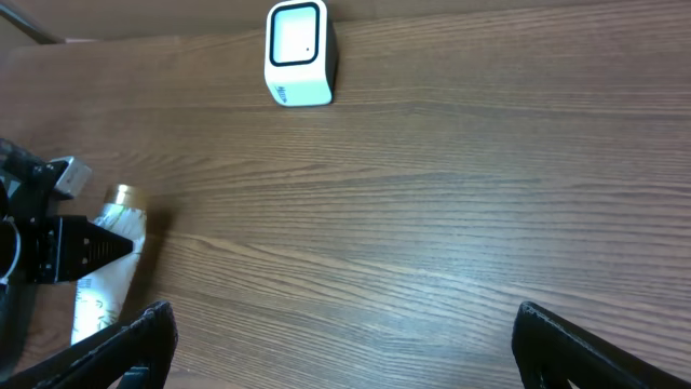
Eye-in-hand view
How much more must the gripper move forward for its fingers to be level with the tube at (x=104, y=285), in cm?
24.7 cm.
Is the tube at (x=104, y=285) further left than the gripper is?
Yes.
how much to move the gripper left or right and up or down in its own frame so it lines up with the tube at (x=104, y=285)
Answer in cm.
Left by 27.7 cm and down by 19.3 cm.
